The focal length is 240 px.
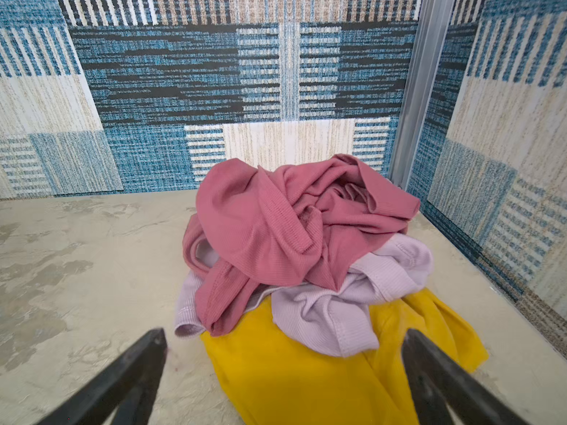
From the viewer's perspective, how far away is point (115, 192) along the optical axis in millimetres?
495

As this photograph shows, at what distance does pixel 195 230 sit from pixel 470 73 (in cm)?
42.0

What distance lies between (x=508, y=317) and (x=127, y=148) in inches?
23.53

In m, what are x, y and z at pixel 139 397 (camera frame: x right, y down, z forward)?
(-0.048, 0.057, 0.082)

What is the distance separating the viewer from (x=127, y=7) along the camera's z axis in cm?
36.1

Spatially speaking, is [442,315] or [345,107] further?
[345,107]

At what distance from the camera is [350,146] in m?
0.497

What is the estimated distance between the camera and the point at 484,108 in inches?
12.86

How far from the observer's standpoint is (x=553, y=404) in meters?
0.185

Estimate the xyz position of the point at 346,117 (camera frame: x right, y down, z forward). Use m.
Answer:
(0.121, -0.172, 0.469)

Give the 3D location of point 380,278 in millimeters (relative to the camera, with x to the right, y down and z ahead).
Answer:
(75, 48, 189)

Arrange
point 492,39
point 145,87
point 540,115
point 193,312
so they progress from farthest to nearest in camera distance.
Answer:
1. point 145,87
2. point 492,39
3. point 540,115
4. point 193,312

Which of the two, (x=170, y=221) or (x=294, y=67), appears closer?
(x=170, y=221)

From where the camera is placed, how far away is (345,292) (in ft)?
0.679

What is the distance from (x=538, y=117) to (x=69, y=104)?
2.189 feet

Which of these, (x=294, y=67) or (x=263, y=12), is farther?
(x=294, y=67)

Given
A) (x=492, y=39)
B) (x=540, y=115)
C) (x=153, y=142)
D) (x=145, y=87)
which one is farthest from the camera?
(x=153, y=142)

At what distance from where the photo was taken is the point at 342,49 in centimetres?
41.2

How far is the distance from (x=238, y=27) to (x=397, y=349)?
45.0 centimetres

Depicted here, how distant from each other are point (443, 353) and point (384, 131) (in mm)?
476

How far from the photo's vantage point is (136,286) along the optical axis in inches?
11.10

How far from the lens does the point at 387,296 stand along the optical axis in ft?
0.615

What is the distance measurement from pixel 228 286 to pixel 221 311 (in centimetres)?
1.9
